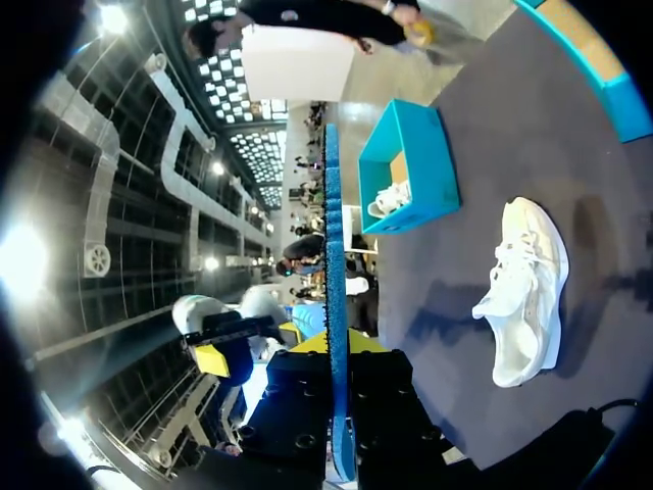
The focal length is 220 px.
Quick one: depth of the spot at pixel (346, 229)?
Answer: 2.00 m.
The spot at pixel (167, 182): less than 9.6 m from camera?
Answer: Yep.
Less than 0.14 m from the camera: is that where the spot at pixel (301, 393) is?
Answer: Yep.
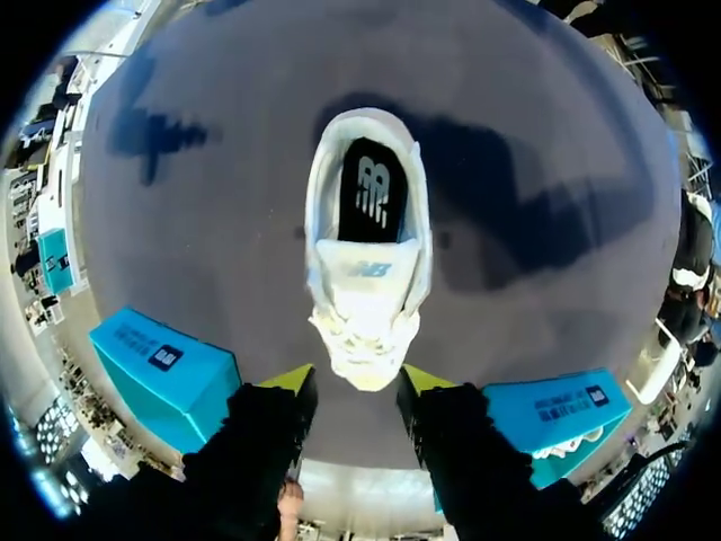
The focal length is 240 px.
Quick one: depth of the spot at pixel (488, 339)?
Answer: 0.28 m.
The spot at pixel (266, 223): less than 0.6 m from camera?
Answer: Yep.
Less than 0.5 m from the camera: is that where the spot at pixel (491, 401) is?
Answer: Yep.
